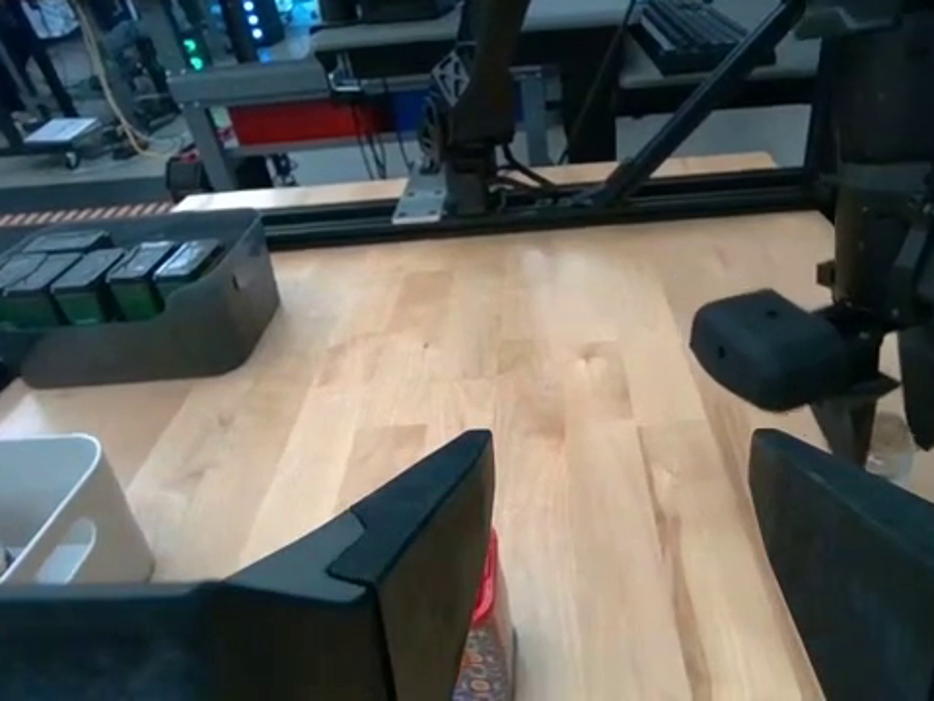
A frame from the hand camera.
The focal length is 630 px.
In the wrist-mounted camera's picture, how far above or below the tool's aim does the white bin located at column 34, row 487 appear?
down: 12.4 cm
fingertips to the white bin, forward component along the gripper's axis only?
approx. 19.1 cm
